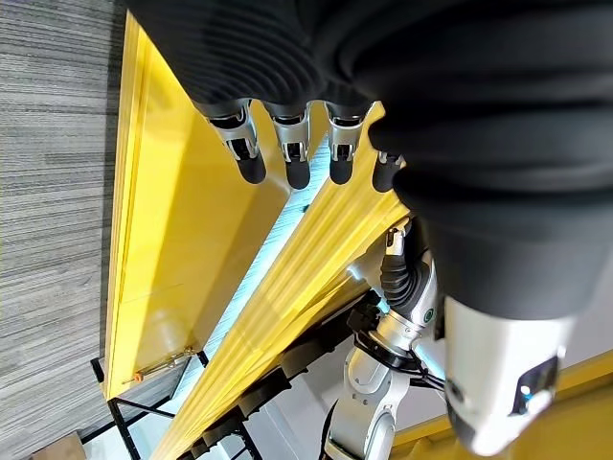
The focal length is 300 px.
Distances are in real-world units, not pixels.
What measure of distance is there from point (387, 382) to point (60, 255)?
94.5 cm

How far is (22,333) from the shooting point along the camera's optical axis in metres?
0.945

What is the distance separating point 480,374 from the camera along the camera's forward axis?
0.078m

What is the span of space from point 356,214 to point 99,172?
0.754 m

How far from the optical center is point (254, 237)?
39.92 inches

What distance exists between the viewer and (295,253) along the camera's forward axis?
273 millimetres

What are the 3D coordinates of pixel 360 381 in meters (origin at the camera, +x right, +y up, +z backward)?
(0.045, -0.131, -0.292)

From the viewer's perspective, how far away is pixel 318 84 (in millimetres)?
77

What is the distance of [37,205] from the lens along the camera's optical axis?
26.87 inches

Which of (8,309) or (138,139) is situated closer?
(138,139)

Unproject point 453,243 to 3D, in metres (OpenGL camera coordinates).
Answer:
(0.029, 0.001, -0.062)

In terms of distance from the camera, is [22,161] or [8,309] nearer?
[22,161]

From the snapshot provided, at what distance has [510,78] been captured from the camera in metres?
0.042

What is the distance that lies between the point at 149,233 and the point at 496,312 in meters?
0.726

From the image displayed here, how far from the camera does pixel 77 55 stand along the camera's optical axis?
0.524 m

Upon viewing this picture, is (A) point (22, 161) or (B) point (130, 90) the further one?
(A) point (22, 161)

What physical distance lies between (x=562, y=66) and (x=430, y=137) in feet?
0.061
